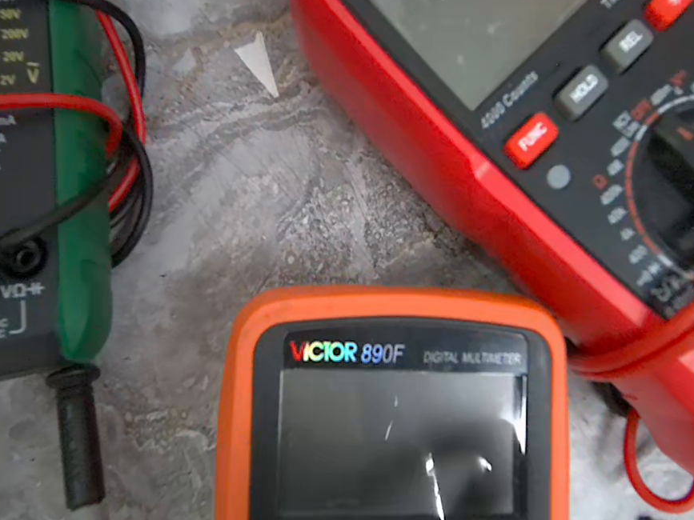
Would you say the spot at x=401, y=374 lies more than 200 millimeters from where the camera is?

No

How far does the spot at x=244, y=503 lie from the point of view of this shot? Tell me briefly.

Close to 103 millimeters.

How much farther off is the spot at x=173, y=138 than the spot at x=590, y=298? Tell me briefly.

49 millimeters farther.

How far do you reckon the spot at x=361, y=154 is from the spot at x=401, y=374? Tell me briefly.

My estimate is 77 millimeters.

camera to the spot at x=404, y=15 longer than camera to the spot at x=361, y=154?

No

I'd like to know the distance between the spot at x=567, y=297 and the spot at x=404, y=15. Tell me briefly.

About 68 millimeters.

